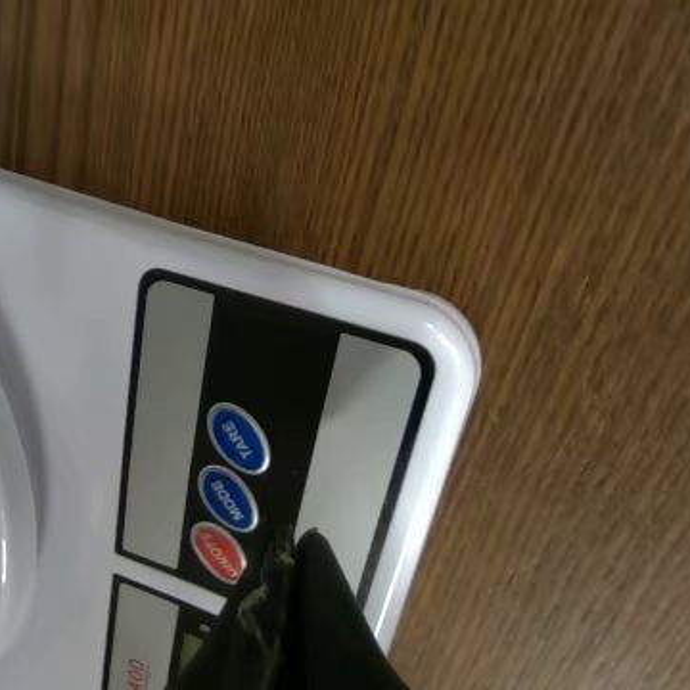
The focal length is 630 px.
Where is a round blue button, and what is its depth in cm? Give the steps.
Pixel: (238, 439)
Edge pixels: (210, 411), (266, 466)
Size in the image = √((266 − 210)² + (466 − 411)²) = 78 px
Real size ≈ 1.5 cm
Distance = focal length × real size ÷ size in the image = 630 × 1.5 ÷ 78 = 12.1 cm
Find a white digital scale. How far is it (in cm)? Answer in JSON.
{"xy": [161, 393], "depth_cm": 12.3}
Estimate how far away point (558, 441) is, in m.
0.114
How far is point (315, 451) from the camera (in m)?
0.116
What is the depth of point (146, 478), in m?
0.131
